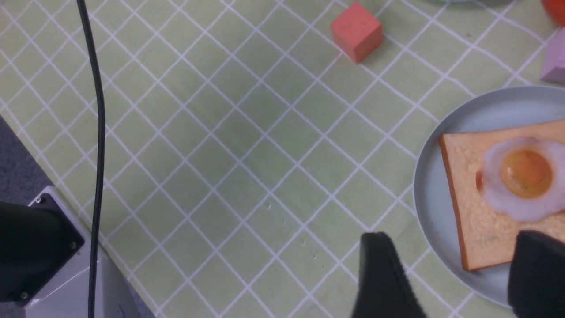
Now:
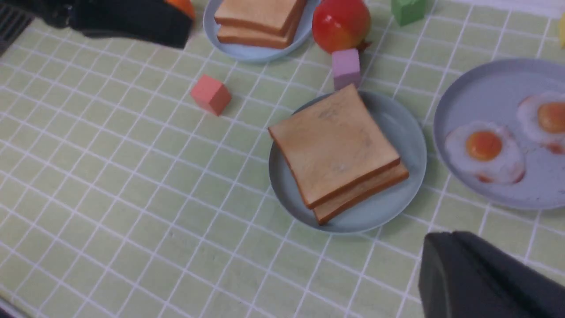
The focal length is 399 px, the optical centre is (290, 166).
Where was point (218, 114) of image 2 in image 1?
[358, 61]
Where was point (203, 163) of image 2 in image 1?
[323, 124]
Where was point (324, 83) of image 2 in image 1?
[527, 62]
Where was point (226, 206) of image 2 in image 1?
[341, 194]
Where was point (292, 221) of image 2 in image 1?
[426, 249]
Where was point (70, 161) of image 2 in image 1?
[161, 66]
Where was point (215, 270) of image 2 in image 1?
[311, 272]
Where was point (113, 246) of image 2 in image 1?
[196, 194]
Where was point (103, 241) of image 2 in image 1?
[186, 185]
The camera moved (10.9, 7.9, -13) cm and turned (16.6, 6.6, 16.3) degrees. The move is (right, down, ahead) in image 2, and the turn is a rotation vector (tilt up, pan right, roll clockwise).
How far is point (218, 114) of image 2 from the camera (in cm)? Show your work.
Same point in image 1: (358, 61)
Lens distortion: small
With the camera's turn undone = (358, 61) rotated by (-16.6, -6.6, -16.3) degrees = (295, 170)
Shift in x = 295 - 218 = 77 px
Pixels from centre = 295 - 290 = 5 px
Depth = (focal length · move right - pixels from centre · move ahead) / shift = (399 · 10.9 - 5 · (-13)) / 77 = (4349.1 - (-65)) / 77 = 4414.1 / 77 = 57.3 cm
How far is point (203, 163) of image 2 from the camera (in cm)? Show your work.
Same point in image 1: (323, 124)
Lens distortion: small
With the camera's turn undone = (323, 124) rotated by (-16.6, -6.6, -16.3) degrees = (281, 238)
Shift in x = 281 - 203 = 78 px
Pixels from centre = 281 - 290 = -9 px
Depth = (focal length · move right - pixels from centre · move ahead) / shift = (399 · 10.9 - (-9) · (-13)) / 78 = (4349.1 - 117) / 78 = 4232.1 / 78 = 54.3 cm
